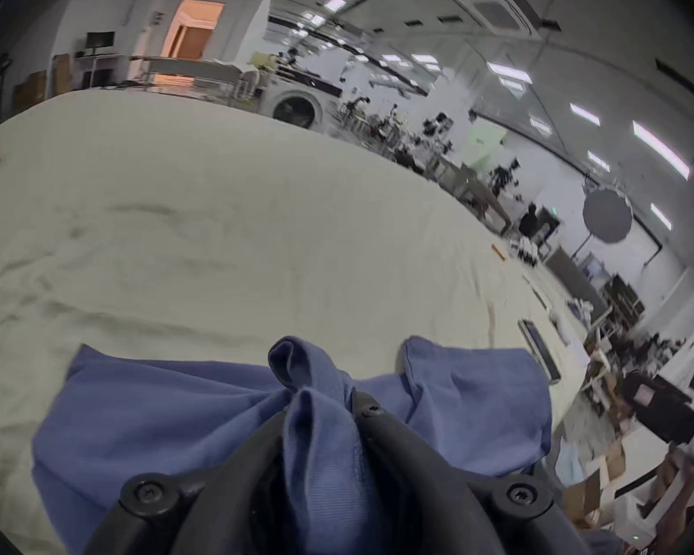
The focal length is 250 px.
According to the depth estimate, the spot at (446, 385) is 169 millimeters from the camera.
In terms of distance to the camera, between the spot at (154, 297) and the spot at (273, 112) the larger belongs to the spot at (273, 112).
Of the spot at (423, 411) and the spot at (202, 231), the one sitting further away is the spot at (202, 231).
